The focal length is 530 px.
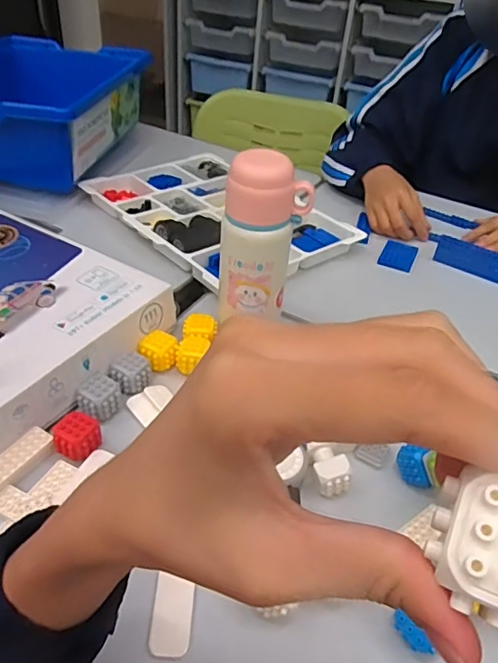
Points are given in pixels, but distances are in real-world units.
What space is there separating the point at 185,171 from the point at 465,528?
0.88m

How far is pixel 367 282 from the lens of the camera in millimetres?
731

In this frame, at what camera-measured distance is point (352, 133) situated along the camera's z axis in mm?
1057

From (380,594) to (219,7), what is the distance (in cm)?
236.5

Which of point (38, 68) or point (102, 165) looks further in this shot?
point (38, 68)

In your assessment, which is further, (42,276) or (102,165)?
(102,165)

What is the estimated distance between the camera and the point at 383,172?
2.794ft

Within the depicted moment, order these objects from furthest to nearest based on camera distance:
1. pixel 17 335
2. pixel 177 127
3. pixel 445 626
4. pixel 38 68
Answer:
1. pixel 177 127
2. pixel 38 68
3. pixel 17 335
4. pixel 445 626

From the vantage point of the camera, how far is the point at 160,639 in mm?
356

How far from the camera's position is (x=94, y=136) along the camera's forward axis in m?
0.85

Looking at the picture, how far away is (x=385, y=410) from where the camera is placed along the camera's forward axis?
0.12 m

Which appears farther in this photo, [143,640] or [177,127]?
[177,127]

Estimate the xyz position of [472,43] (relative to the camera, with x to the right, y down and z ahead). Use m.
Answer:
(0.393, -0.507, 0.952)

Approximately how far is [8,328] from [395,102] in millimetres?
859

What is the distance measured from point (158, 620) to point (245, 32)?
2246 mm

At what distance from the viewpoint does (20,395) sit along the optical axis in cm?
44.3

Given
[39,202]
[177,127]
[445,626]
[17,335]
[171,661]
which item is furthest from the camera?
[177,127]

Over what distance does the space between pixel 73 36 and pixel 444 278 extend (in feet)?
5.71

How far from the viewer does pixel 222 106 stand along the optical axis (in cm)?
125.0

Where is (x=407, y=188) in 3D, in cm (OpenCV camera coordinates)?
(24.5, -22.0, 82.6)

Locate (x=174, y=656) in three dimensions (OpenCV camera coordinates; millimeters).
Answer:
(-51, 222, 351)

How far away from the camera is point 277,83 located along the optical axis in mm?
2172

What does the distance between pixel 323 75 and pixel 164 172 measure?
1.43m
